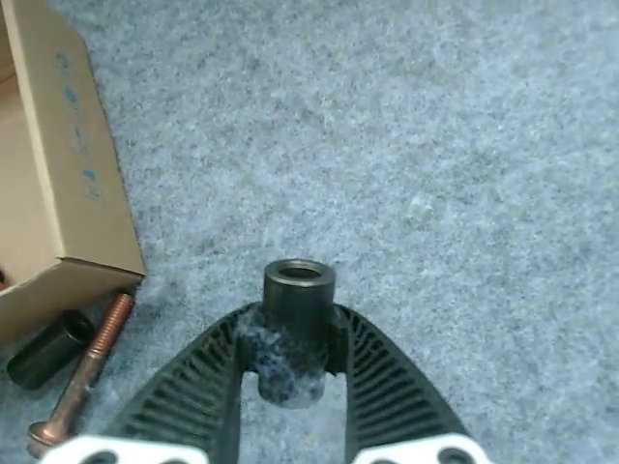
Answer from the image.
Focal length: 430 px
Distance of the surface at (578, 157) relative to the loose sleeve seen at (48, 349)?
around 238 mm
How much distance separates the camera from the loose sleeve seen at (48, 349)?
around 193 mm
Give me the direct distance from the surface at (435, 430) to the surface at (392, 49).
around 174 mm
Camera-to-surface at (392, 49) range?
around 204 mm
